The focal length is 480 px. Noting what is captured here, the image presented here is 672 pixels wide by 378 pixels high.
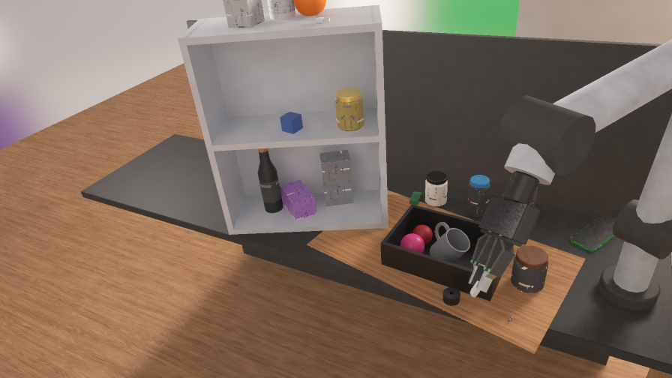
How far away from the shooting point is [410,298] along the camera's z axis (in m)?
2.360

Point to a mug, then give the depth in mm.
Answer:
[444,247], 1231 mm

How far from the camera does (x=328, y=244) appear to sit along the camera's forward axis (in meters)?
1.409

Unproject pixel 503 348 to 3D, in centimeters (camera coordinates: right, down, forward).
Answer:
(74.6, 70.9, 212.6)

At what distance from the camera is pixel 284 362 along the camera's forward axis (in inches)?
85.04

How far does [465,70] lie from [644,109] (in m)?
0.551

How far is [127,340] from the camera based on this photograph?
234.8 centimetres

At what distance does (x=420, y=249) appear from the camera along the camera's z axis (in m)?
1.288

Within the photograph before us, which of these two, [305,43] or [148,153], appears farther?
[148,153]

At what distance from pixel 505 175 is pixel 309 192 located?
0.763m

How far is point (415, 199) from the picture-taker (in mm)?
1535

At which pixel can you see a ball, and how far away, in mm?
(413, 243), 1284 mm

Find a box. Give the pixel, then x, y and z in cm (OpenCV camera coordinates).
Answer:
(337, 178), at (0.4, -3.4, 148.6)

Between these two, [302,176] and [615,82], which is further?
[302,176]

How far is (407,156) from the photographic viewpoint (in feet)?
6.328

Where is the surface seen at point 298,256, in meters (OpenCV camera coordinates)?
(-0.110, 0.197, 1.383)

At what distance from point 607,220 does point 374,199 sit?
68.9 cm

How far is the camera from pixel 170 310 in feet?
8.164

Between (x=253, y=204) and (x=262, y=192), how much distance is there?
0.105m

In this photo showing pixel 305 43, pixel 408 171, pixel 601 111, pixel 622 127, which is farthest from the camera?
pixel 408 171
